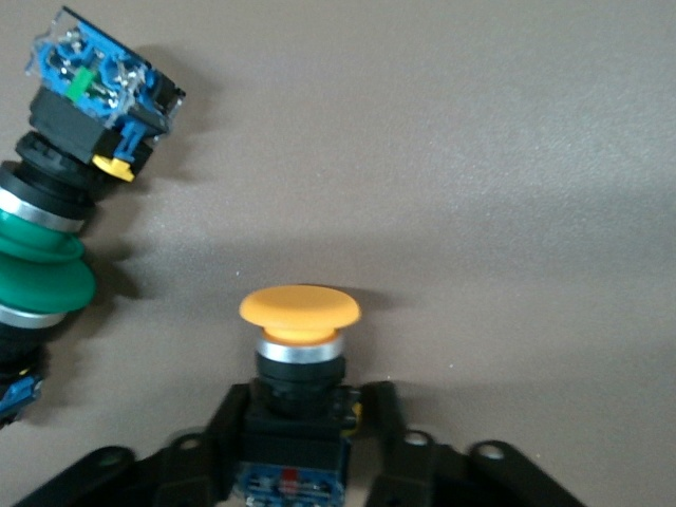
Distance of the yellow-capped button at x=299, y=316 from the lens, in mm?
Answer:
126 mm
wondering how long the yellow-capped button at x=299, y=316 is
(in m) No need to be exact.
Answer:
0.04 m
